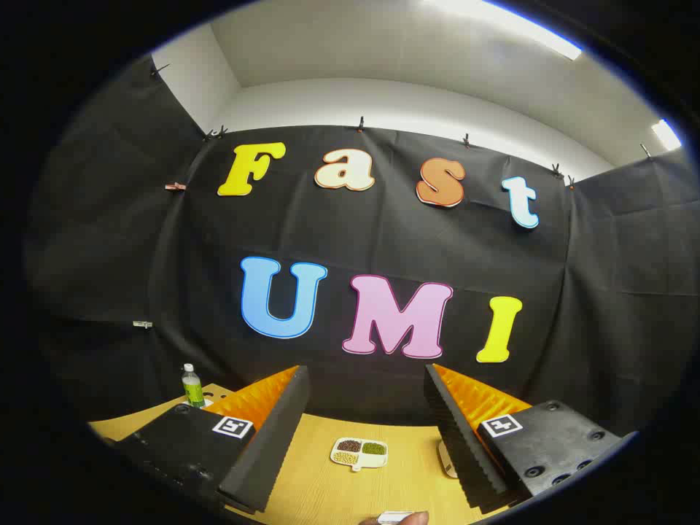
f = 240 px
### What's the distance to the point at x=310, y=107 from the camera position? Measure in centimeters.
It's 102.1 centimeters away.

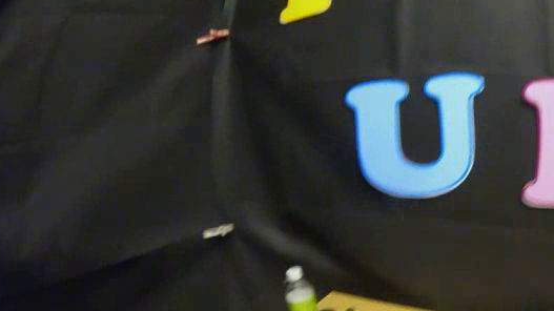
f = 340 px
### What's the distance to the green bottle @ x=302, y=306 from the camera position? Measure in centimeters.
It's 67.2 centimeters away.

